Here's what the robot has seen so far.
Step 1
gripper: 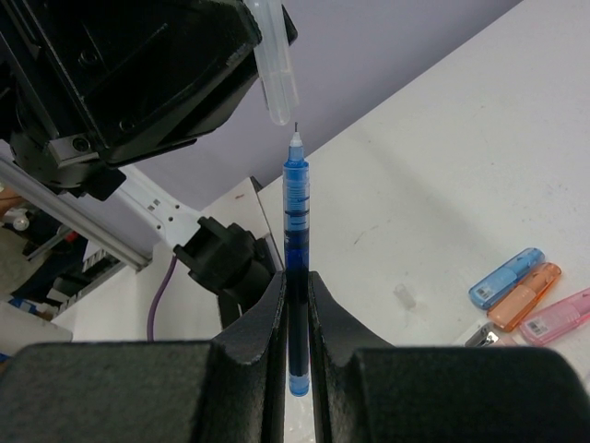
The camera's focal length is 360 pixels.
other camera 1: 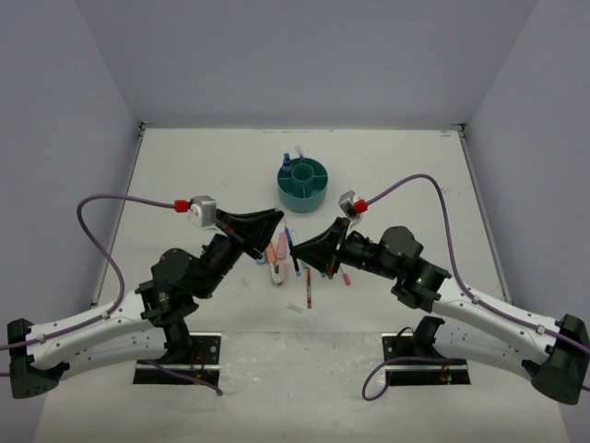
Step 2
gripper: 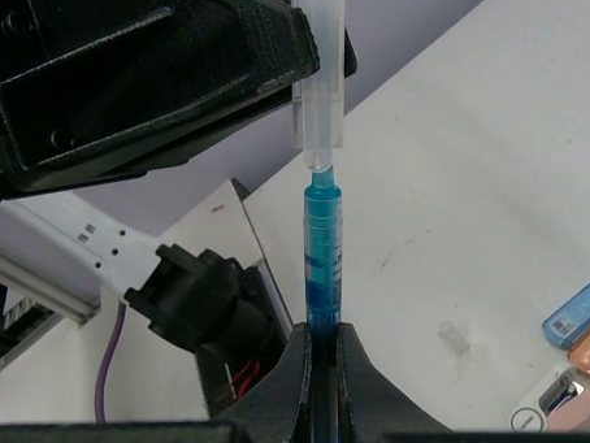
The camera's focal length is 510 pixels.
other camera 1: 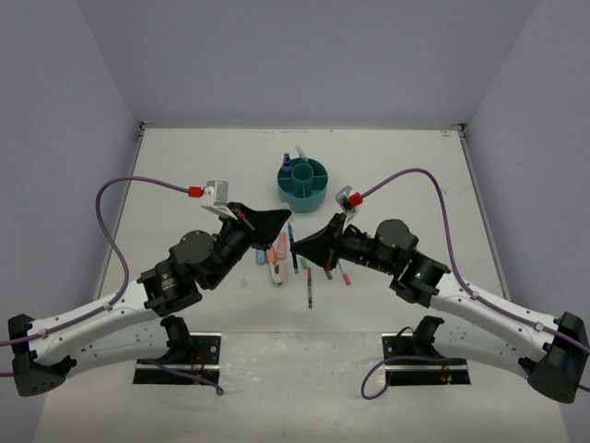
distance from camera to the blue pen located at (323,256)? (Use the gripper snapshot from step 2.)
12.5 centimeters
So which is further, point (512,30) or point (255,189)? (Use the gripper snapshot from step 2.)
point (255,189)
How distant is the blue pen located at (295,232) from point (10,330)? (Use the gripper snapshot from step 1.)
78.0 centimeters
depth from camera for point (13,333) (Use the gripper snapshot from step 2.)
108.2 centimeters
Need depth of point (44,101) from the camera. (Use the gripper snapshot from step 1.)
14.5 centimeters
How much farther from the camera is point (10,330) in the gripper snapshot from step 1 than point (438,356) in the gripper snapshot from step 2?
24.7 centimeters
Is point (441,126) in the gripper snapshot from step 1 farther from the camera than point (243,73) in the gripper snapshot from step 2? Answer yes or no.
yes
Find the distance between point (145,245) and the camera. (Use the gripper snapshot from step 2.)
45.9 centimeters
